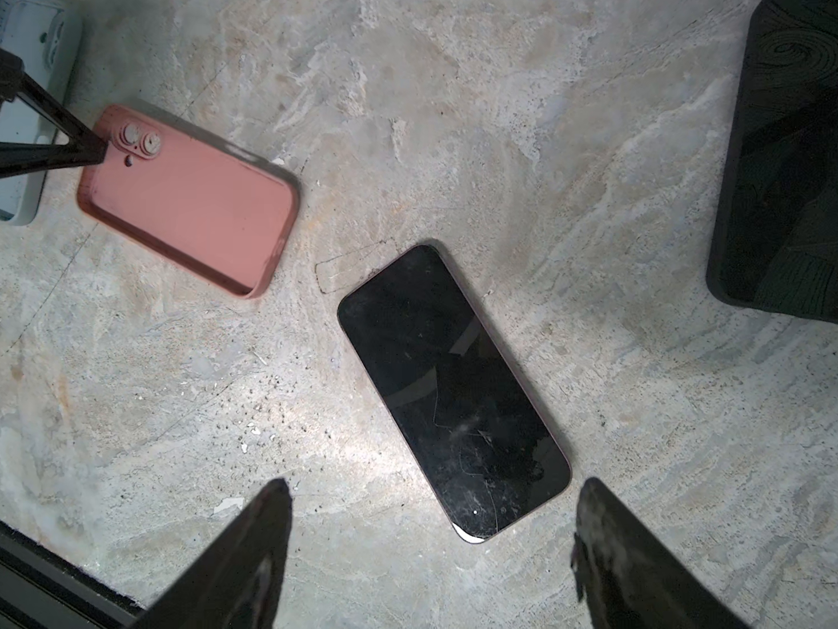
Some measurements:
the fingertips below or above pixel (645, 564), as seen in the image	above
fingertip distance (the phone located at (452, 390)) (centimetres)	12
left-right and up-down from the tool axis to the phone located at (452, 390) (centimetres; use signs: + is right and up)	1, -6
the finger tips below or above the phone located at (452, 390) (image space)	below
